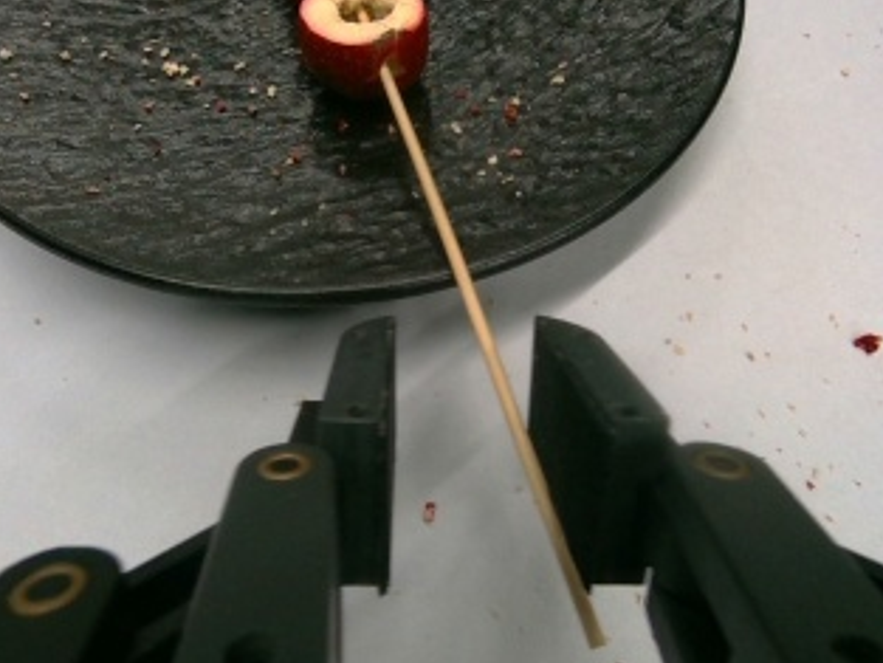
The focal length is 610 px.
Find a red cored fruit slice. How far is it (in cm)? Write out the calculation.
Pixel: (348, 46)
Endpoints: (300, 46), (427, 46)
Size in the image = 427 - 300 = 127 px
Physical size ≈ 2.8 cm
Distance from the camera = focal length · physical size / size in the image = 610 · 2.8 / 127 = 13.4 cm
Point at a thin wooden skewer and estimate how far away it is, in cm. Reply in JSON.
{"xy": [447, 246], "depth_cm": 11.8}
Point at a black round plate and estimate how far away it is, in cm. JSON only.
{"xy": [207, 179], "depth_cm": 13.3}
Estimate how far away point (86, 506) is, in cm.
11.9
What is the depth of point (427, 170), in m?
0.128
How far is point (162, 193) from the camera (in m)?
0.128
